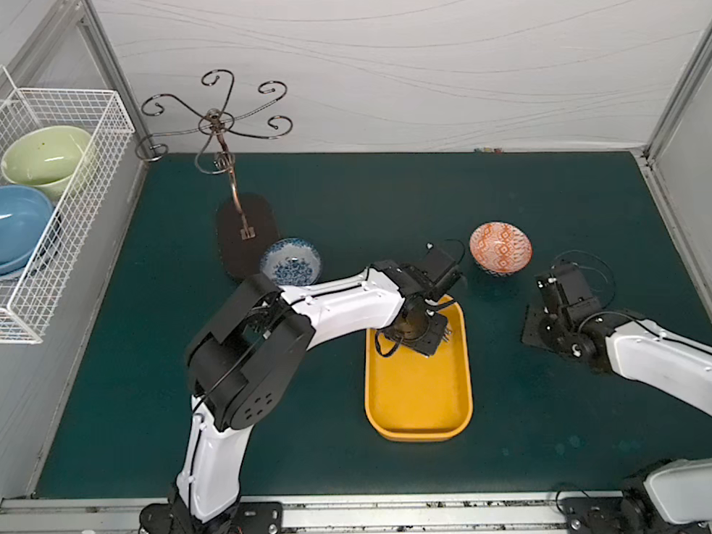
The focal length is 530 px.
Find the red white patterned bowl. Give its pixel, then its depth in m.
(500, 247), 1.059 m
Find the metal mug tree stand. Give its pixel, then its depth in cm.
(218, 124), 83.9 cm
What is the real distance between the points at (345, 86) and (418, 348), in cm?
57.3
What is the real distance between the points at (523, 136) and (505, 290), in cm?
40.5
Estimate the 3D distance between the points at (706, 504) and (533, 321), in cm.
32.3
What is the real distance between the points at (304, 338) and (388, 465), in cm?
44.2
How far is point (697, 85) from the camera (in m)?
1.102
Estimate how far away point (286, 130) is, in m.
0.802
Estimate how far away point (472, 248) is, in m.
1.017
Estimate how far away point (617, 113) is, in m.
1.204
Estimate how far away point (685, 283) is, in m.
1.038
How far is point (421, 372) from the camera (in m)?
0.903
